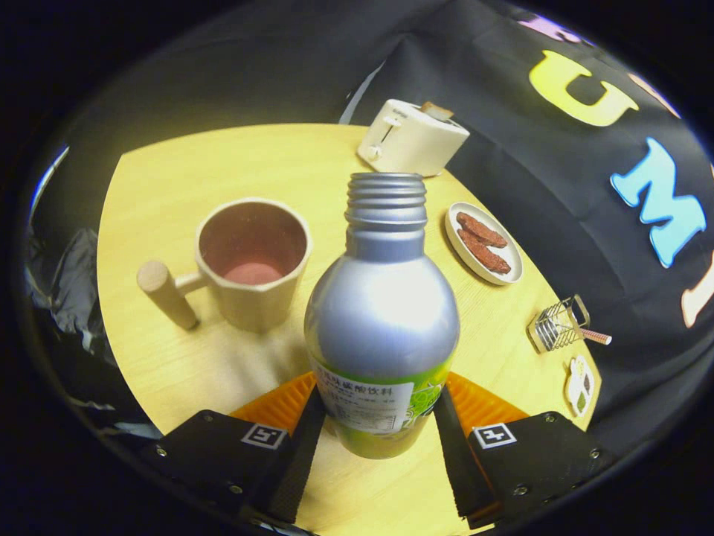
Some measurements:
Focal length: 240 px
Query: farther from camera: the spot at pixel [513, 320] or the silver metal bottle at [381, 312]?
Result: the spot at pixel [513, 320]
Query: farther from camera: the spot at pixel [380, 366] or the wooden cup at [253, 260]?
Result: the wooden cup at [253, 260]
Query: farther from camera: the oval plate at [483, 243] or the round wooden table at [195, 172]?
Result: the oval plate
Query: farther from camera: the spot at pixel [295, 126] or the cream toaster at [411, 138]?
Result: the spot at pixel [295, 126]
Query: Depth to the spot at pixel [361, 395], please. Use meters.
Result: 0.082m
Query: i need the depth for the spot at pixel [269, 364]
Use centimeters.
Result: 22.0cm
